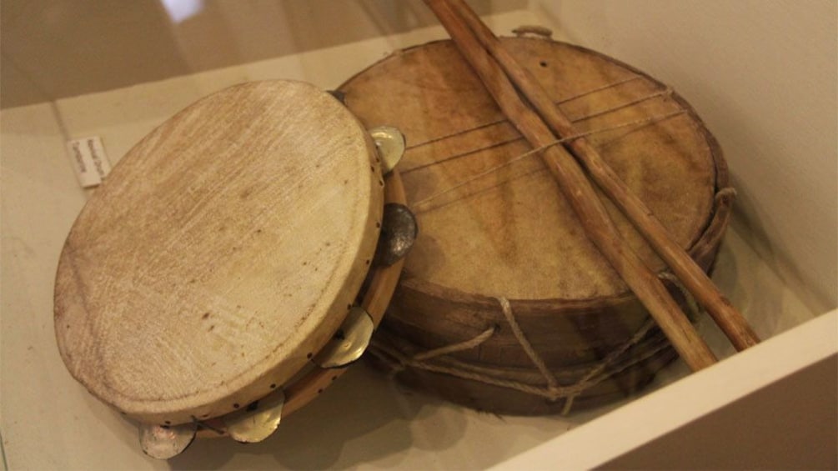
point-to-point distance the drum wooden shell at (531, 222)–the drum skin head at (220, 253) (cm)	22.2
the metal jingle at (395, 233) depth from viewpoint (cm)	68.7
depth of the drum skin head at (220, 253) (cm)	69.0
the drum wooden shell distance to camera (cm)	73.3
camera range to the point at (758, 39) (cm)	77.0
the point at (12, 304) range from camera (cm)	83.5
estimated 3D distance, the point at (758, 39) to the metal jingle at (395, 233) (cm)	32.2
